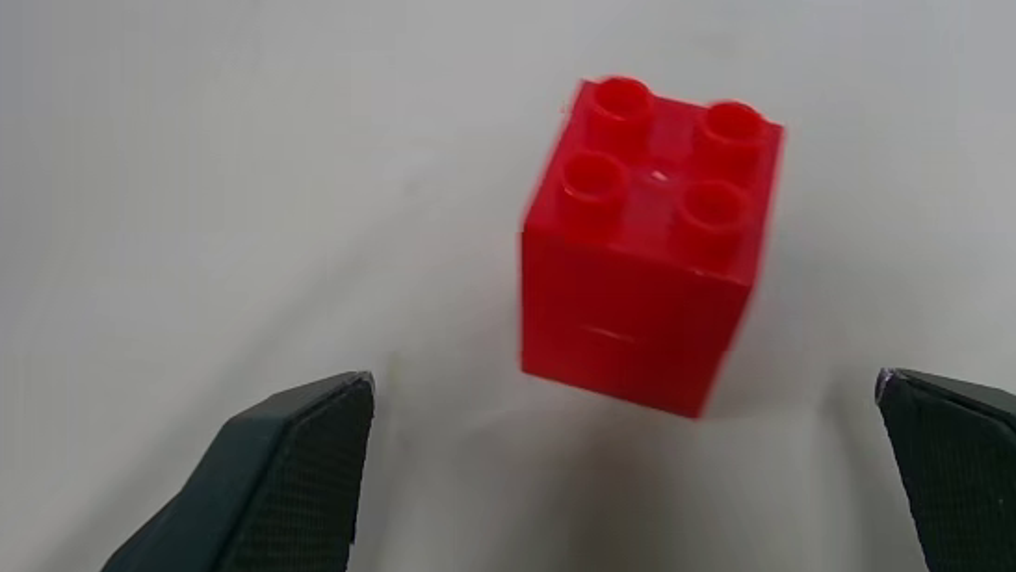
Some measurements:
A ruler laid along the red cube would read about 4.6 cm.
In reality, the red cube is 3.0 cm wide.
